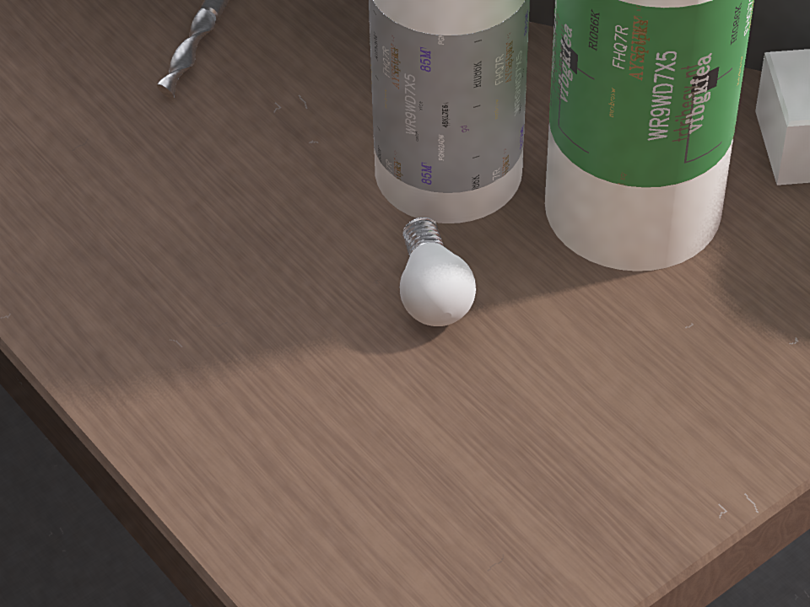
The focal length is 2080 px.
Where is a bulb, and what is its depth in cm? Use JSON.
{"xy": [434, 277], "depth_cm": 65.6}
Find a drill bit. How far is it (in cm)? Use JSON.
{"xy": [189, 46], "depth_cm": 75.2}
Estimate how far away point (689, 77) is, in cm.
62.3
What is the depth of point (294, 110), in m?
0.739
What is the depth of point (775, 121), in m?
0.705
